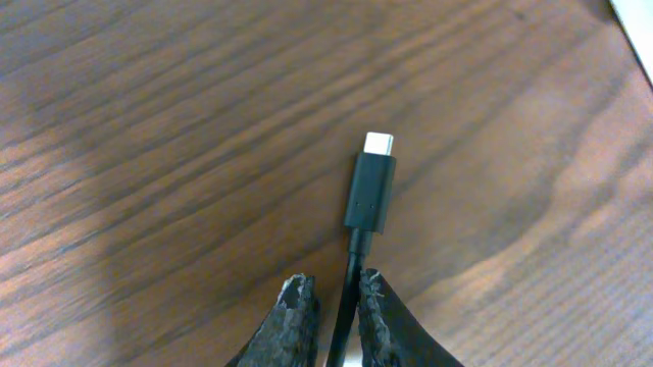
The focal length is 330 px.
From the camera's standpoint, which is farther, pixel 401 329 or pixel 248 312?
pixel 248 312

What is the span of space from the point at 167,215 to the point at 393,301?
6.7 cm

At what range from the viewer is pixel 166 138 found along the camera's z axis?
0.096 meters

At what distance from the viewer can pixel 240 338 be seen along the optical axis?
0.098m

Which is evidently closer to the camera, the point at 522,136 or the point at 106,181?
the point at 106,181

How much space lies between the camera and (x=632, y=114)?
126 millimetres

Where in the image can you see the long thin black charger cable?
(369, 194)

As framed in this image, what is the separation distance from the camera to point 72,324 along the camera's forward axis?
0.295 feet

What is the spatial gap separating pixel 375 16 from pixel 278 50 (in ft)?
0.115

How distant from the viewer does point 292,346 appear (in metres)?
0.071

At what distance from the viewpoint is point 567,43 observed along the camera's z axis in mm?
122

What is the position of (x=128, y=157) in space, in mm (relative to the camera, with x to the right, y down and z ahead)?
(-56, -7, 94)

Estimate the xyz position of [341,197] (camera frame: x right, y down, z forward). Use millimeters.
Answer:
(6, 5, 105)

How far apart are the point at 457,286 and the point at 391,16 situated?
0.306 ft

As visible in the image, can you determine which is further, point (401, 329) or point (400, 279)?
point (400, 279)

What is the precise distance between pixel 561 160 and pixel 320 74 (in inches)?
3.65

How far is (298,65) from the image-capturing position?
10.4cm

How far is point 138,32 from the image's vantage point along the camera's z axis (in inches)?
3.78
